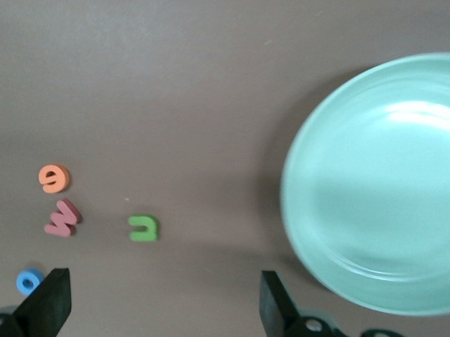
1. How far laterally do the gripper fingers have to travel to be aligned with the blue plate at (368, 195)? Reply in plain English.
16 cm right, more or less.
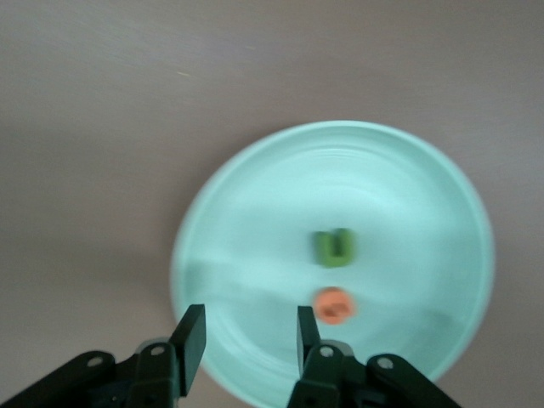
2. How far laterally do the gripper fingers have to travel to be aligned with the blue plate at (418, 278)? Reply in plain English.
11 cm right, more or less.
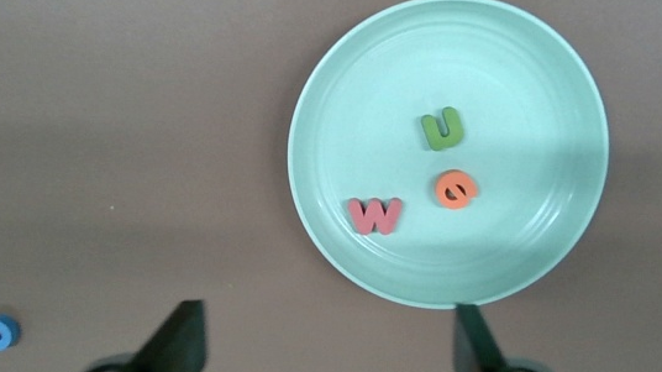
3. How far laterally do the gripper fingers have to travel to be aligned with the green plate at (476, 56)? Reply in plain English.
8 cm right, more or less.
